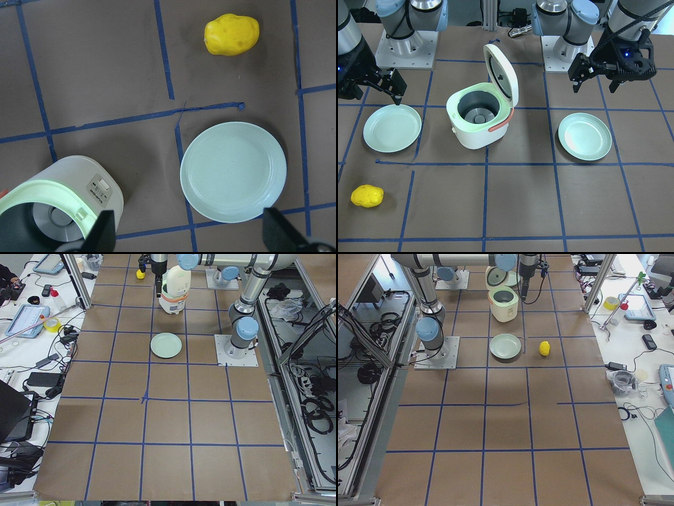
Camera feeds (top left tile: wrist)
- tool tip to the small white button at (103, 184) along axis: 0.237 metres
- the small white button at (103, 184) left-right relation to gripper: left
